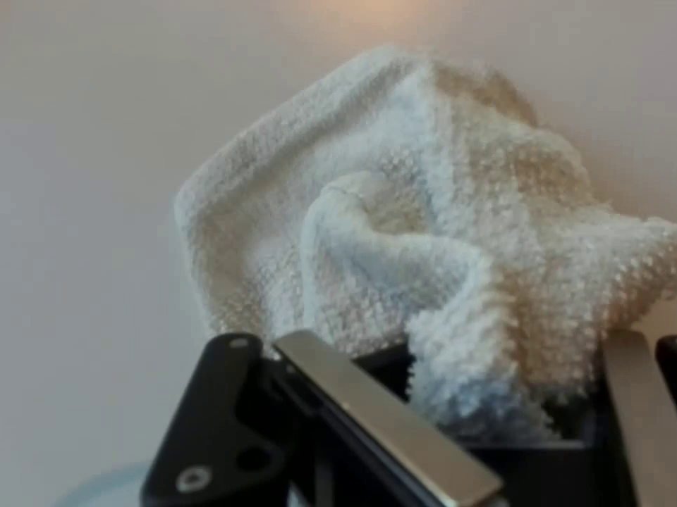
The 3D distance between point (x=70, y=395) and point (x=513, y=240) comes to 0.197 m.
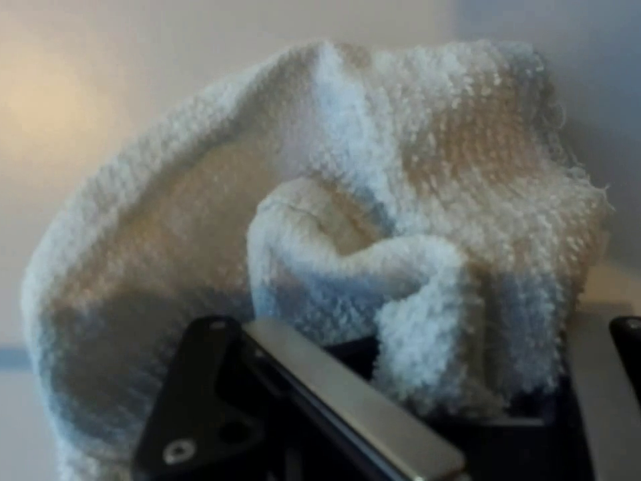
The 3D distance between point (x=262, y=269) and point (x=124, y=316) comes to 0.036 m.
